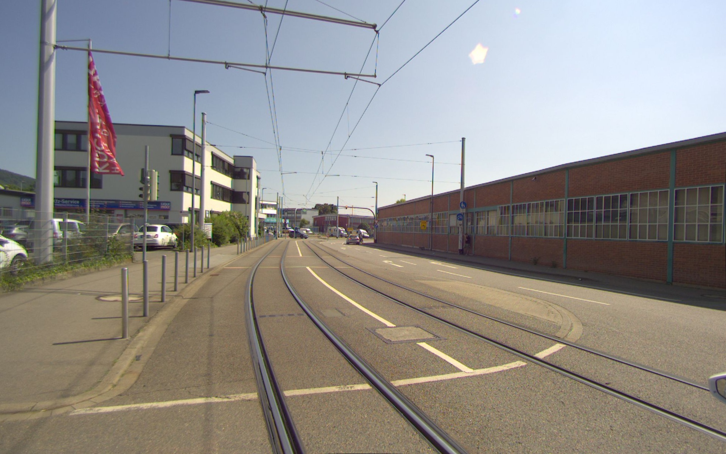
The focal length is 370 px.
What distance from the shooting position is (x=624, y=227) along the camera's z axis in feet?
53.1

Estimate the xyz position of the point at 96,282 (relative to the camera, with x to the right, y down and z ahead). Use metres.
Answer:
(-6.33, 1.20, 8.77)

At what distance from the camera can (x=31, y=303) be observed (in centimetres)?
633

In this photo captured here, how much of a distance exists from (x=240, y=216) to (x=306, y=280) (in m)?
37.6

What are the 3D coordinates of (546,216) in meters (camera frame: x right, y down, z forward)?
(10.08, -0.69, 20.71)

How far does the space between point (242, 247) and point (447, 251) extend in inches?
638

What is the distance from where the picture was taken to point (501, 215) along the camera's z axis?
82.6 feet

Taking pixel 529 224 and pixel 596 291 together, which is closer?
pixel 596 291

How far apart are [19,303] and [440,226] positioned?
3176 centimetres

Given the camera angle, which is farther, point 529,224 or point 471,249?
point 471,249

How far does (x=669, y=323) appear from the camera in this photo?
269 inches

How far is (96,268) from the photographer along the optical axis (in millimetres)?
11122

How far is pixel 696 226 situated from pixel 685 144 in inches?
118

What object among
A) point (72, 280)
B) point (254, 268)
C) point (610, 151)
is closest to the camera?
point (72, 280)

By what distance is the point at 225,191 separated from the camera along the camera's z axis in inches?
2054

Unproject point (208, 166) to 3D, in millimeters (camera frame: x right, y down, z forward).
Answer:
(-18920, -7250, 44646)

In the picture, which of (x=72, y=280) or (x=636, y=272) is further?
(x=636, y=272)

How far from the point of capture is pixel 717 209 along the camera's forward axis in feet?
43.0

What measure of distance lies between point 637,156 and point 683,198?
246 cm

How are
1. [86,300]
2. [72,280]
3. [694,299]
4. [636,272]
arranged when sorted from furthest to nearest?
[636,272]
[694,299]
[72,280]
[86,300]

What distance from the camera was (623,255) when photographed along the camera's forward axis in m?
16.3

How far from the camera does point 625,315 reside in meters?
7.54

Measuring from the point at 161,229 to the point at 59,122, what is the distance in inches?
949
